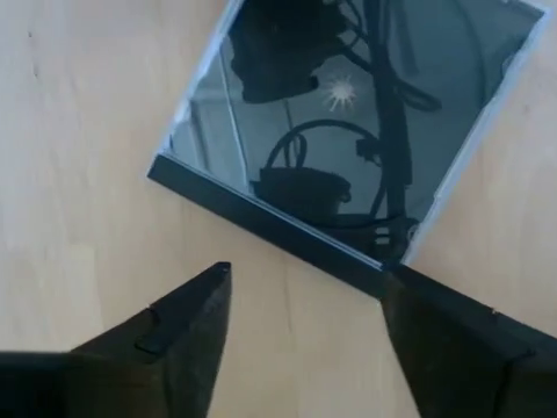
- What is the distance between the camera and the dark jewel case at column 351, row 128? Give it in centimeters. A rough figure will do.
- about 18 cm
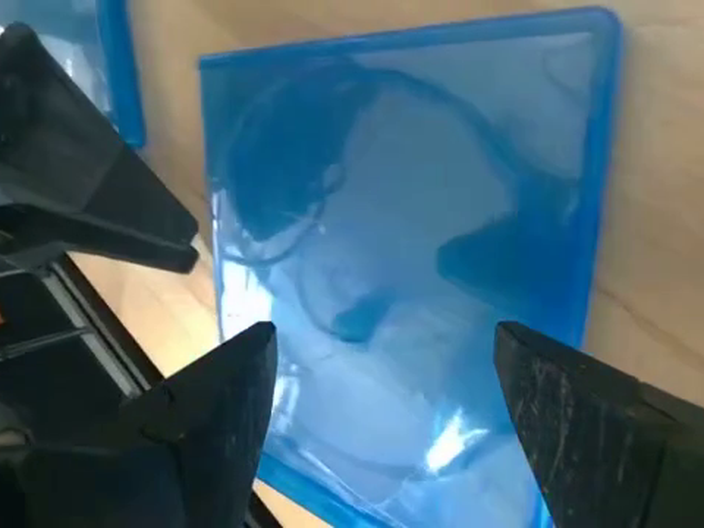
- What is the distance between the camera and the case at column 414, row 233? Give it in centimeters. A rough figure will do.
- about 15 cm
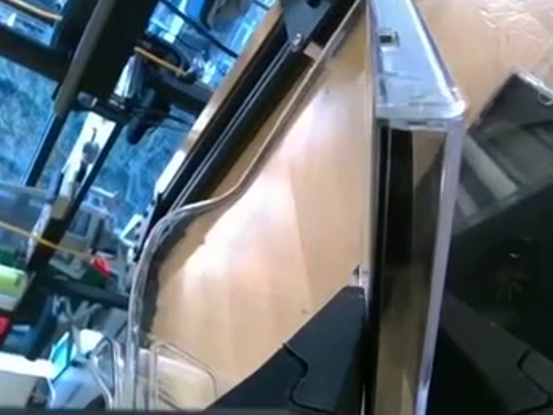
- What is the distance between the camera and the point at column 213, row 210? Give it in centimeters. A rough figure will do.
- about 52 cm
